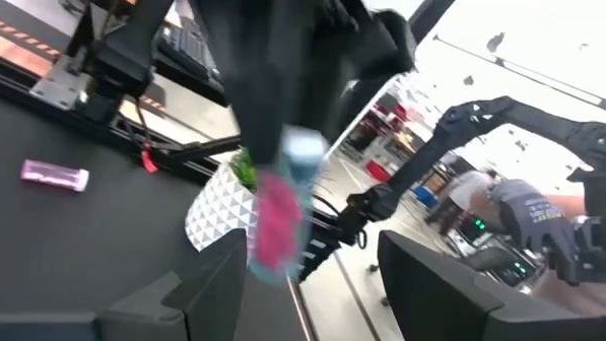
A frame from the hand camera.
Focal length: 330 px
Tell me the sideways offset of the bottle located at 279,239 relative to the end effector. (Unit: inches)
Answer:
For the bottle located at 279,239: 0.5 inches to the left.
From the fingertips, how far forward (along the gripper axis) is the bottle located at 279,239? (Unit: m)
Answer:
0.018 meters.
